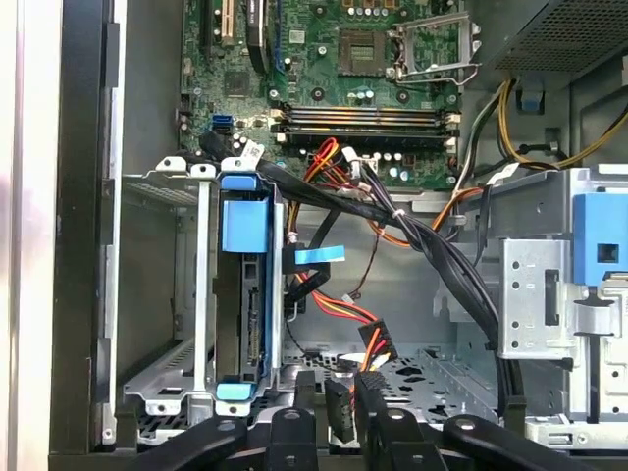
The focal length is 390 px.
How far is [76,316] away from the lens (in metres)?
0.18

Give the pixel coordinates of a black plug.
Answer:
(340, 413)

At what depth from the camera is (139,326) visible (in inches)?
10.18

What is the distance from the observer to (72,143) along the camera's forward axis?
0.18 metres

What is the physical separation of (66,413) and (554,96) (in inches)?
17.22

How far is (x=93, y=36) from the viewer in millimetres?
181

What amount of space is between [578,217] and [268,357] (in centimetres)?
17.4

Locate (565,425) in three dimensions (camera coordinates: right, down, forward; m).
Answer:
(0.125, 0.092, 0.190)

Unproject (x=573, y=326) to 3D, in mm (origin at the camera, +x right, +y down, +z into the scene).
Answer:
(133, 44, 196)

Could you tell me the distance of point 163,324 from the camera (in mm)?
309

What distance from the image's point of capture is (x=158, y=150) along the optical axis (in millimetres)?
286

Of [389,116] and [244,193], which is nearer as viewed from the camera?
[244,193]

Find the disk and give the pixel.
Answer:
(256, 325)

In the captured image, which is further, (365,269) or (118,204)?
(365,269)

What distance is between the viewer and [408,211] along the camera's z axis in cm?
35.5

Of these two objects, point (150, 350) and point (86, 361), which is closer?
point (86, 361)

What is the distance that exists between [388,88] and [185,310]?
267mm

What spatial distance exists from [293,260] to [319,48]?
0.24 m

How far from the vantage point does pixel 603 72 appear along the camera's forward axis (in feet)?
1.05
